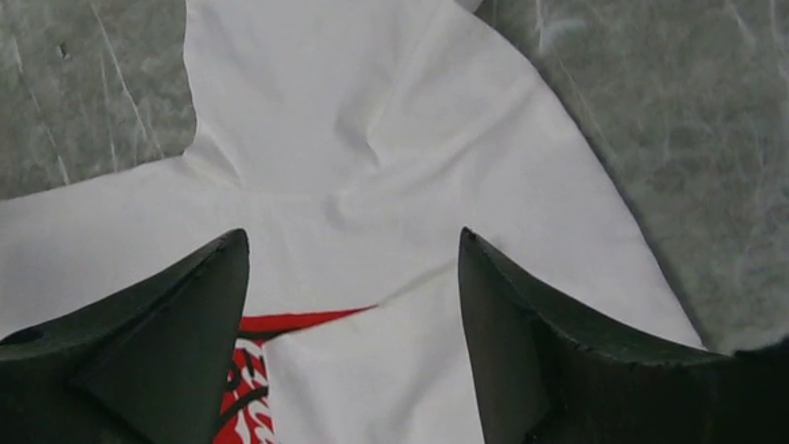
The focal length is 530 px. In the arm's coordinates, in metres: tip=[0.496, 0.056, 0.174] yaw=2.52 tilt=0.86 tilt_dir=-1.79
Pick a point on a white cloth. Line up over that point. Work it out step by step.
White cloth: at (372, 123)
Going straight down, the gripper lands at: (484, 183)
Offset right in the image ≈ -0.066 m
Offset up in the image ≈ 0.034 m
Image right, in the arm's axes = (cos(yaw), sin(yaw)) = (cos(2.52), sin(2.52)) = (-0.813, 0.582)
Image up, in the arm's axes = (-sin(yaw), cos(yaw)) = (-0.582, -0.813)
Move = offset right × image right + offset up × image up = -0.066 × (-0.813, 0.582) + 0.034 × (-0.582, -0.813) = (0.034, -0.066) m
New position = tip + move = (0.496, 0.056) + (0.034, -0.066) = (0.530, -0.010) m
Length of the move = √(0.034² + (-0.066)²) = 0.074 m
Already lined up (within 0.02 m)? 0.074 ≥ 0.02, so no
